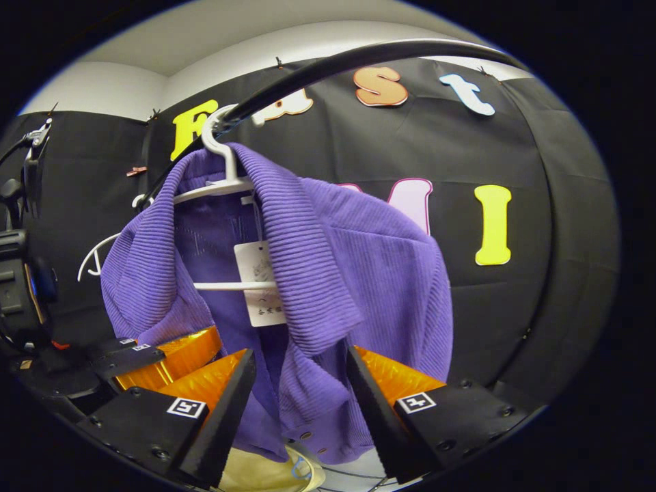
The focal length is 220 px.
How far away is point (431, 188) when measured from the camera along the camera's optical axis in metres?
0.58

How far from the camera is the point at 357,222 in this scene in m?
0.15

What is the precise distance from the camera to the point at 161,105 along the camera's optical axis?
654mm

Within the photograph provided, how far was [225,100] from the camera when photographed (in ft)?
2.02

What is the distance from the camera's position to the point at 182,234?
160mm

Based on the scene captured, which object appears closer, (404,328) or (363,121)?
(404,328)

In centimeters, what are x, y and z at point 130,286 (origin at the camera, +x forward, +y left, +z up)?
(11.0, 14.4, -3.4)

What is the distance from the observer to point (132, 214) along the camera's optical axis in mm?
627

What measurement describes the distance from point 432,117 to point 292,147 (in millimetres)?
496

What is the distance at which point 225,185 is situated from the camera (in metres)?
0.15

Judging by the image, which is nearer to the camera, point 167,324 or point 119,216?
point 167,324

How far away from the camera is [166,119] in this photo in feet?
2.12

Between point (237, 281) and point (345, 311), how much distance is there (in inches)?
3.98

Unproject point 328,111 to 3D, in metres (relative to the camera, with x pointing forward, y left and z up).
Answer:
(0.594, -0.021, 0.500)

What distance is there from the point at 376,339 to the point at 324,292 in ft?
0.24

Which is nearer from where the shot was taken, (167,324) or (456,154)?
(167,324)

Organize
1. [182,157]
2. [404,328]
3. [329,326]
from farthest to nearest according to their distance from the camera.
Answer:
[182,157] → [404,328] → [329,326]

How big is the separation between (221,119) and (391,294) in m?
0.21

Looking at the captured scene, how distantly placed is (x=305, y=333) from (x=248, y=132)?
76.7cm

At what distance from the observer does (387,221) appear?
155mm

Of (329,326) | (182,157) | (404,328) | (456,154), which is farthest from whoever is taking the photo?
(456,154)

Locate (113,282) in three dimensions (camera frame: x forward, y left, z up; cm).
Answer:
(12.9, 20.2, -3.9)

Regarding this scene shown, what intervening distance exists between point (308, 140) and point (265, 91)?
56.7 centimetres
